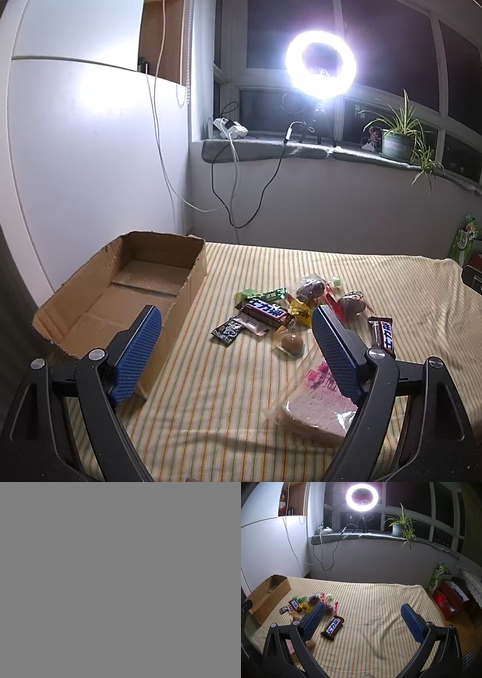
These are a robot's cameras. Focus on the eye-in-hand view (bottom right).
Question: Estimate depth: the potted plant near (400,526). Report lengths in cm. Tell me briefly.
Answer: Its depth is about 58.0 cm.

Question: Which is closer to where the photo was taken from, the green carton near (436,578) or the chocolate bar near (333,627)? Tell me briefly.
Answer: That's the chocolate bar.

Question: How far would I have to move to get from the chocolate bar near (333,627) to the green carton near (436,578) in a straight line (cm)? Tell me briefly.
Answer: Estimated: 86.6 cm.

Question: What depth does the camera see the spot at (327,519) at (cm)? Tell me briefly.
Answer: It's about 104.6 cm away.

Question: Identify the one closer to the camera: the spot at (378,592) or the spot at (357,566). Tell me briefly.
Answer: The spot at (378,592) is closest.

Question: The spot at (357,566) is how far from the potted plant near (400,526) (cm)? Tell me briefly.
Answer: I get 47.2 cm.

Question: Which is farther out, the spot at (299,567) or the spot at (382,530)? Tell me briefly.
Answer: The spot at (382,530) is more distant.

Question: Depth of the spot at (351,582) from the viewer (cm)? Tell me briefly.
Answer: It's about 80.9 cm away.

